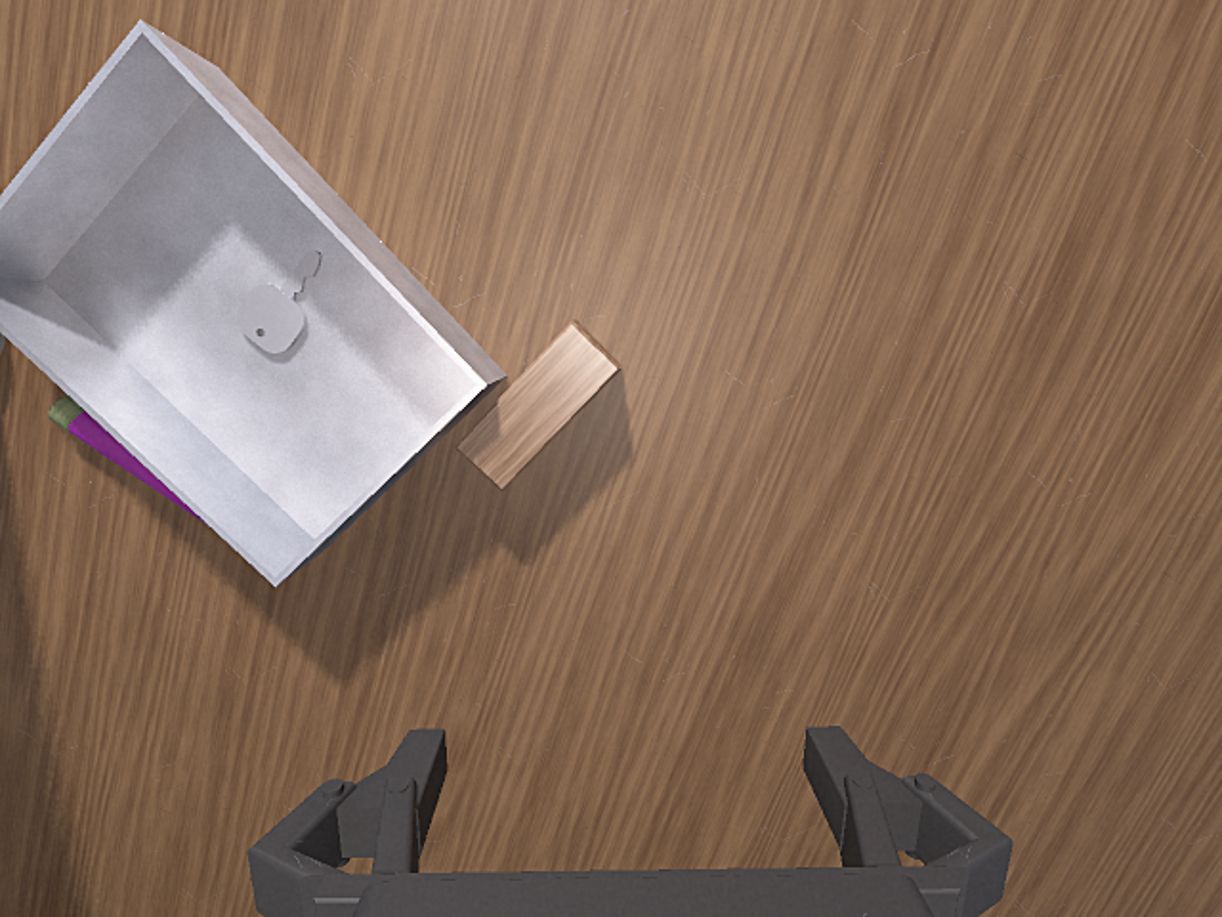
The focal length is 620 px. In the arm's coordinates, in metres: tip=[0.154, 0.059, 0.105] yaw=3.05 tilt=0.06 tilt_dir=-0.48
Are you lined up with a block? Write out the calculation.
Block: at (539, 405)
Spot straight below the gripper: (627, 552)
Offset right in the picture ≈ -0.039 m
Offset up in the picture ≈ 0.078 m
Picture right, in the arm's axes = (cos(yaw), sin(yaw)) = (cos(3.05), sin(3.05)) = (-0.996, 0.091)
Picture up, in the arm's axes = (-sin(yaw), cos(yaw)) = (-0.091, -0.996)
Move = offset right × picture right + offset up × picture up = -0.039 × (-0.996, 0.091) + 0.078 × (-0.091, -0.996) = (0.032, -0.081) m
Goal = tip + move = (0.154, 0.059) + (0.032, -0.081) = (0.186, -0.022) m
Length of the move = √(0.032² + (-0.081)²) = 0.087 m
Lined up (within 0.02 m)? 0.087 ≥ 0.02, so no
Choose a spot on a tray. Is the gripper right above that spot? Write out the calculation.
Tray: at (168, 285)
Spot straight below the gripper: (627, 552)
Offset right in the picture ≈ -0.216 m
Offset up in the picture ≈ 0.129 m
Picture right, in the arm's axes = (cos(yaw), sin(yaw)) = (cos(3.05), sin(3.05)) = (-0.996, 0.091)
Picture up, in the arm's axes = (-sin(yaw), cos(yaw)) = (-0.091, -0.996)
Move = offset right × picture right + offset up × picture up = -0.216 × (-0.996, 0.091) + 0.129 × (-0.091, -0.996) = (0.203, -0.148) m
Goal = tip + move = (0.154, 0.059) + (0.203, -0.148) = (0.357, -0.089) m
Length of the move = √(0.203² + (-0.148)²) = 0.251 m
Lined up (within 0.02 m)? 0.251 ≥ 0.02, so no
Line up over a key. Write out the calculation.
Key: at (277, 308)
Spot straight below the gripper: (627, 552)
Offset right in the picture ≈ -0.164 m
Offset up in the picture ≈ 0.119 m
Picture right, in the arm's axes = (cos(yaw), sin(yaw)) = (cos(3.05), sin(3.05)) = (-0.996, 0.091)
Picture up, in the arm's axes = (-sin(yaw), cos(yaw)) = (-0.091, -0.996)
Move = offset right × picture right + offset up × picture up = -0.164 × (-0.996, 0.091) + 0.119 × (-0.091, -0.996) = (0.153, -0.133) m
Goal = tip + move = (0.154, 0.059) + (0.153, -0.133) = (0.307, -0.074) m
Length of the move = √(0.153² + (-0.133)²) = 0.203 m
Lined up before the move (within 0.02 m)? 0.203 ≥ 0.02, so no
